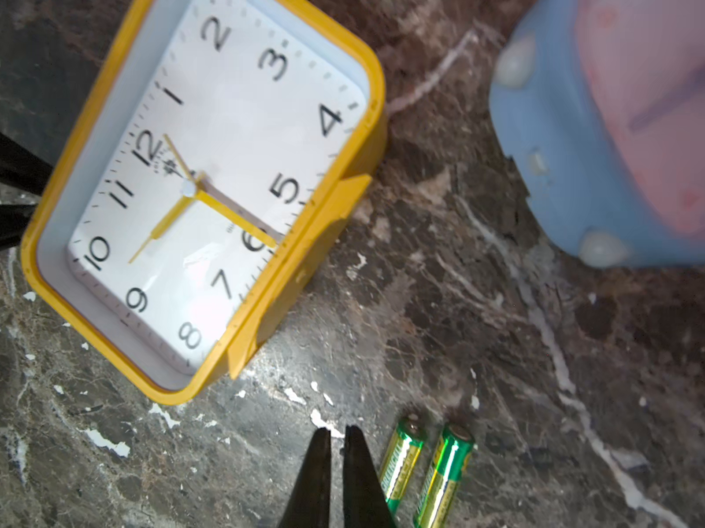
1. Work out whether the point at 588,131 or the alarm at 209,196 is the more distant one. Use a full sentence.
Between the alarm at 209,196 and the point at 588,131, the one that lies farther from the camera is the alarm at 209,196.
2. Distance from camera: which is greater, the point at 344,272 or the point at 631,218? Use a full sentence.
Looking at the point at 344,272 and the point at 631,218, the one further back is the point at 344,272.
3. Depth of the blue clock at 601,159 from the viewer? Use a full sentence.
The photo places the blue clock at 601,159 at a depth of 0.083 metres.
4. Order the point at 495,92 and the point at 290,310 by distance to the camera: which is closest? Use a full sentence.
Comparing how far the point at 495,92 and the point at 290,310 are from the camera, the nearer is the point at 495,92.
5. Let me know the depth of the point at 384,342. Use a full sentence.
The depth at the point at 384,342 is 0.143 metres.
